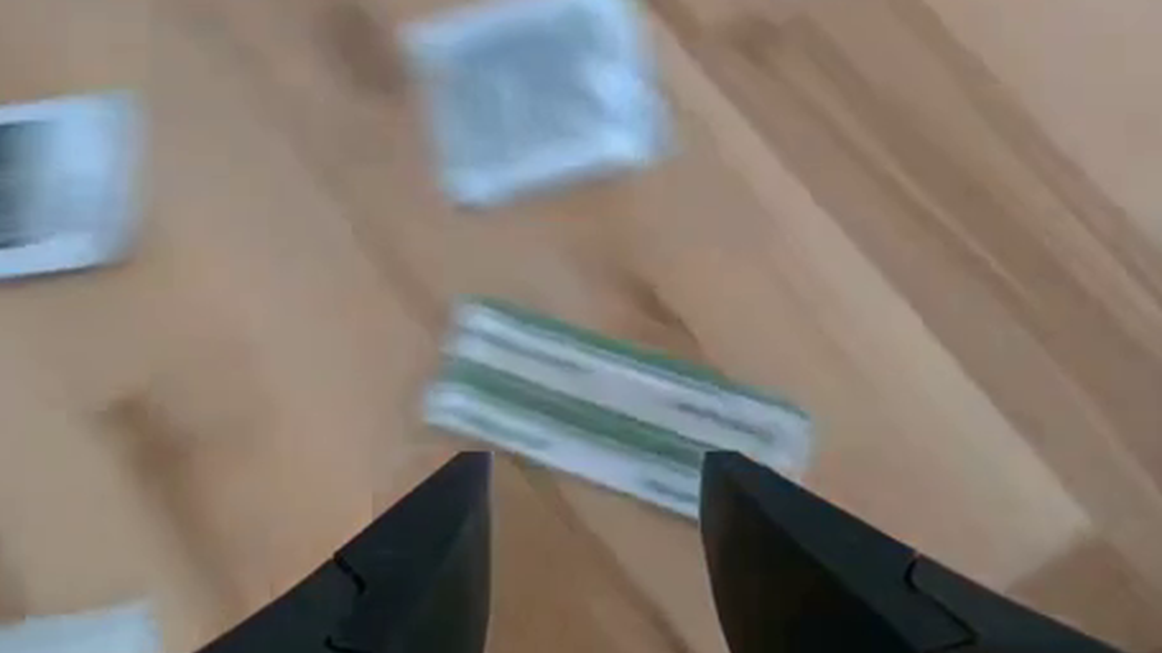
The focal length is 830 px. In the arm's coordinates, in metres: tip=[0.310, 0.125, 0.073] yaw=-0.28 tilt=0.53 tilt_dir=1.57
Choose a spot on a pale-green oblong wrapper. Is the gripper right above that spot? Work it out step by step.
Pale-green oblong wrapper: pixel (615, 406)
Where the gripper would land: (636, 473)
Gap right in the picture ≈ -0.005 m
Gap up in the picture ≈ 0.016 m
Picture right, in the arm's axes = (cos(yaw), sin(yaw)) = (cos(-0.28), sin(-0.28)) = (0.961, -0.276)
Picture up, in the arm's axes = (-sin(yaw), cos(yaw)) = (0.276, 0.961)
Move = gap right × picture right + gap up × picture up = -0.005 × (0.961, -0.276) + 0.016 × (0.276, 0.961) = (0.000, 0.017) m
Target = tip + move = (0.310, 0.125) + (0.000, 0.017) = (0.310, 0.142) m
Distance to move = √(0.000² + 0.017²) = 0.017 m
Lined up (within 0.02 m)? 0.017 < 0.02, so yes
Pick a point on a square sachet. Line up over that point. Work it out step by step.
Square sachet: pixel (536, 88)
Where the gripper would land: (636, 473)
Gap right in the picture ≈ -0.024 m
Gap up in the picture ≈ 0.100 m
Picture right, in the arm's axes = (cos(yaw), sin(yaw)) = (cos(-0.28), sin(-0.28)) = (0.961, -0.276)
Picture up, in the arm's axes = (-sin(yaw), cos(yaw)) = (0.276, 0.961)
Move = gap right × picture right + gap up × picture up = -0.024 × (0.961, -0.276) + 0.100 × (0.276, 0.961) = (0.005, 0.103) m
Target = tip + move = (0.310, 0.125) + (0.005, 0.103) = (0.315, 0.228) m
Distance to move = √(0.005² + 0.103²) = 0.103 m
Already lined up (within 0.02 m)? 0.103 ≥ 0.02, so no
